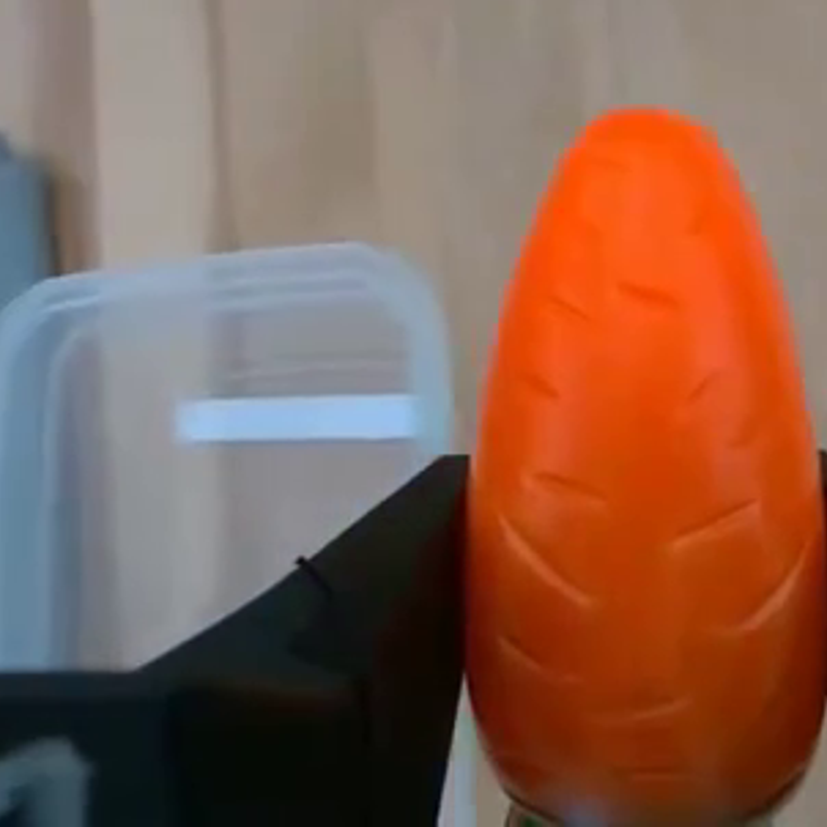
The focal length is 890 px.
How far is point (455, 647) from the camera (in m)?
0.09
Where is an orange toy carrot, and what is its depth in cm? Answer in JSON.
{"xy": [647, 549], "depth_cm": 7.4}
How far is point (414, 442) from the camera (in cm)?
23.7
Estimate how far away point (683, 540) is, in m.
0.07
